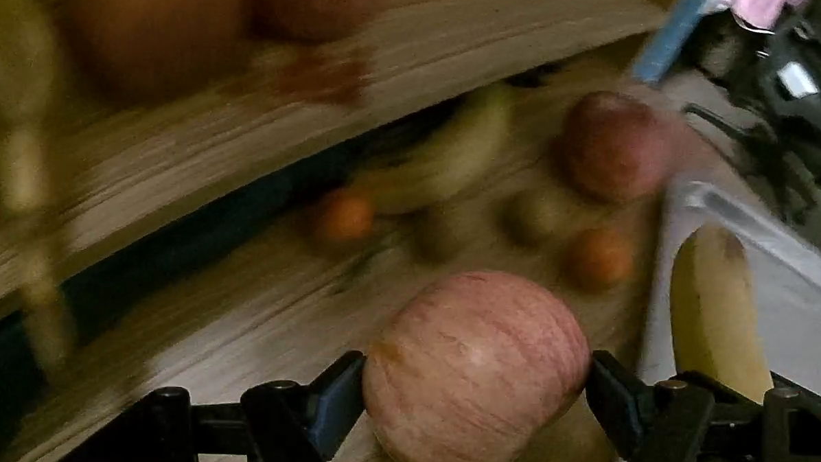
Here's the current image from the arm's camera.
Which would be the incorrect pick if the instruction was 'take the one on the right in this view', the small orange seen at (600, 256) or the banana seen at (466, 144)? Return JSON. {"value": "the banana"}
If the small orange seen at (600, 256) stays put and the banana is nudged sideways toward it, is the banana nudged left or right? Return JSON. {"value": "right"}
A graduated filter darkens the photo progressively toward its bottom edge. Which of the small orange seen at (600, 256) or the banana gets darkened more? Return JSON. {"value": "the small orange"}
